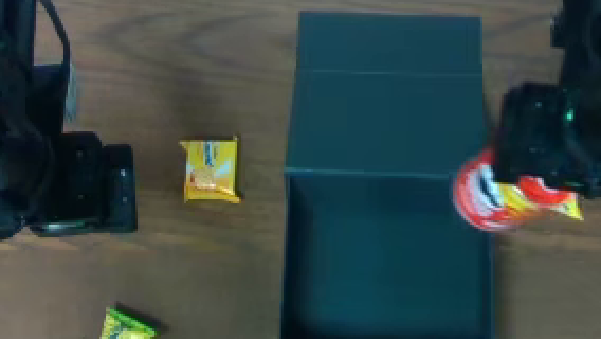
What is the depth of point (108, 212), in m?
0.682
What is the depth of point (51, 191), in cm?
64.5
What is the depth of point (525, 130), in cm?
66.1
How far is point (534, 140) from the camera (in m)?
0.661
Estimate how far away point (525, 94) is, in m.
0.663
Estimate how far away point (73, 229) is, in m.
0.669
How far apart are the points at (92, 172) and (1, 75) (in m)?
0.160
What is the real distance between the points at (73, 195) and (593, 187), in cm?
36.0
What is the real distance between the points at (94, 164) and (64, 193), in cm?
2.9
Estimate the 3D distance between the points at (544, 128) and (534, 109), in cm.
1.5
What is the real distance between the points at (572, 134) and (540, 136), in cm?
3.9
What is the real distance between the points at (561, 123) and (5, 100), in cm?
34.7
